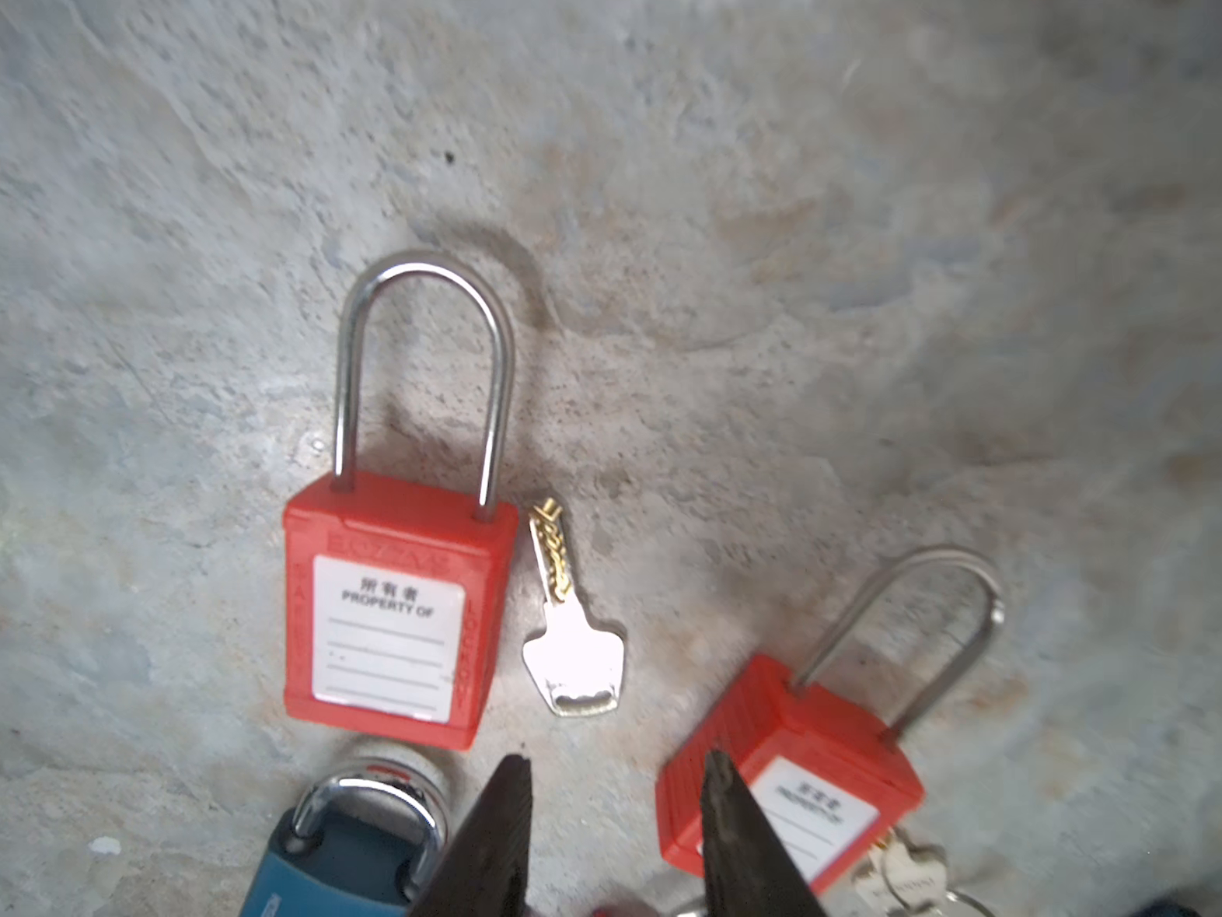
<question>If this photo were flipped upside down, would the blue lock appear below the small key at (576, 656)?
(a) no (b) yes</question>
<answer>(a) no</answer>
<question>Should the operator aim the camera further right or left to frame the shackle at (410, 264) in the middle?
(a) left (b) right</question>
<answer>(a) left</answer>
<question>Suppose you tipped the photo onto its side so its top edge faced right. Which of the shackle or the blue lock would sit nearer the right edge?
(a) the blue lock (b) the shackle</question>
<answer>(b) the shackle</answer>
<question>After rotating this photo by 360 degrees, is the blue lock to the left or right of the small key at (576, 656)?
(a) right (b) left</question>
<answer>(b) left</answer>
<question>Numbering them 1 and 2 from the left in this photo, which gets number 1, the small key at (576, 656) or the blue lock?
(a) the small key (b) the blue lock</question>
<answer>(b) the blue lock</answer>
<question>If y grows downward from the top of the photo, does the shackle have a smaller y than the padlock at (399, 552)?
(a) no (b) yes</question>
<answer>(b) yes</answer>
